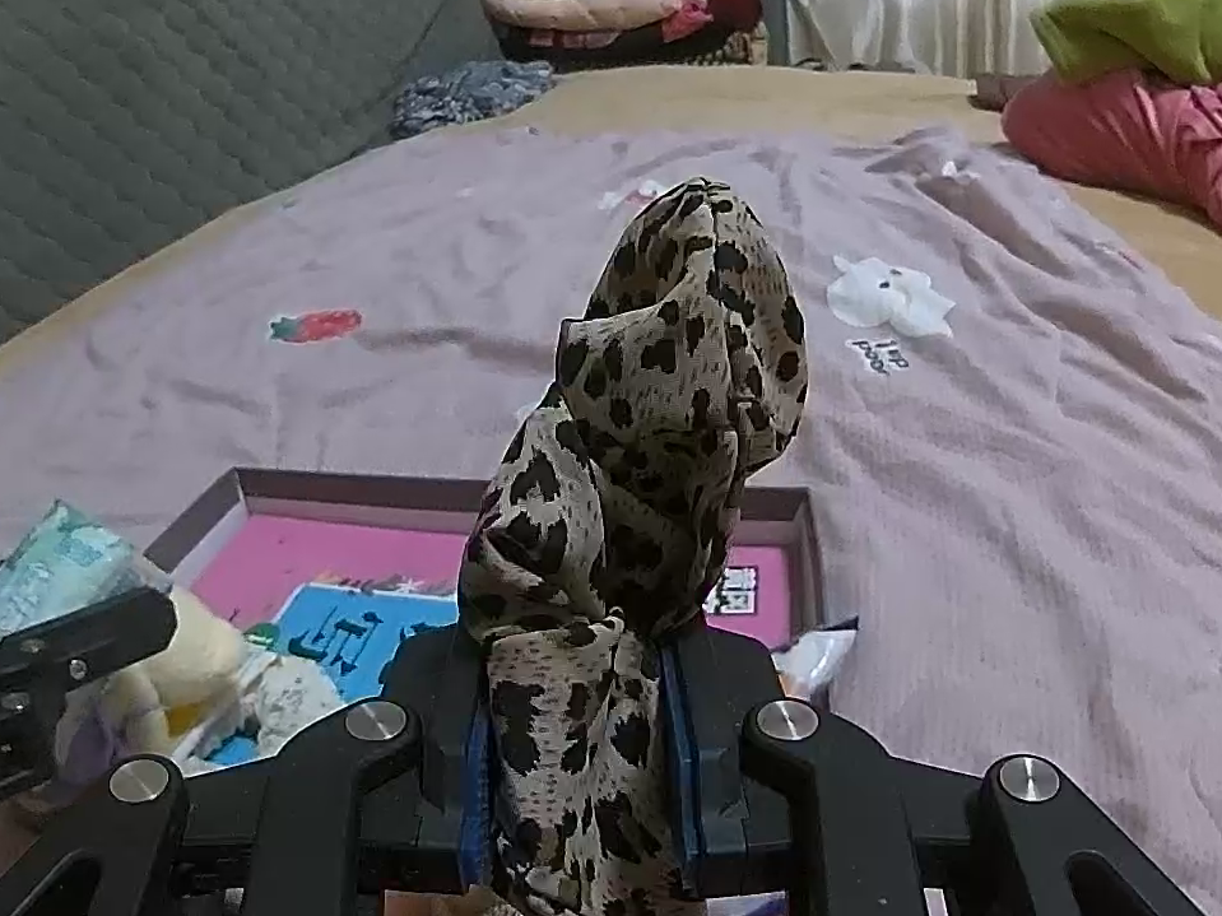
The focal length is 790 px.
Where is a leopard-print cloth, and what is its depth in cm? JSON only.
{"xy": [599, 540], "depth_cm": 9.6}
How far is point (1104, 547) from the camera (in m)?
0.298
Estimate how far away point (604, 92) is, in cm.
143.4
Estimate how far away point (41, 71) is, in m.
0.669
